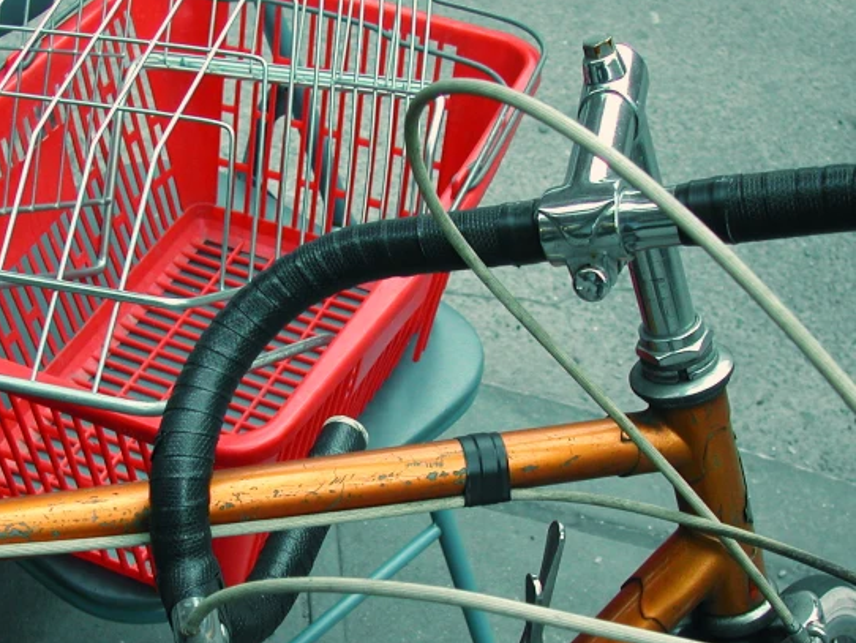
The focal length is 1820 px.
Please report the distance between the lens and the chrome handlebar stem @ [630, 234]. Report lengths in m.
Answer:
Roughly 0.684 m from the viewpoint.
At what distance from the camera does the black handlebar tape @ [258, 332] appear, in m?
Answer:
Maybe 0.722 m.
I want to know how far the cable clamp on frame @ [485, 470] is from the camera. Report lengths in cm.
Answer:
The camera is 75.3 cm from the cable clamp on frame @ [485, 470].
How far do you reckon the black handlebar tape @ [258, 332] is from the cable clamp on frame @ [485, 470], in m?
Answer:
0.113 m
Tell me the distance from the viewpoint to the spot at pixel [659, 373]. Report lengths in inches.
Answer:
Depth: 30.5 in.
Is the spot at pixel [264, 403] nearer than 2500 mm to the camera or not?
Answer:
yes
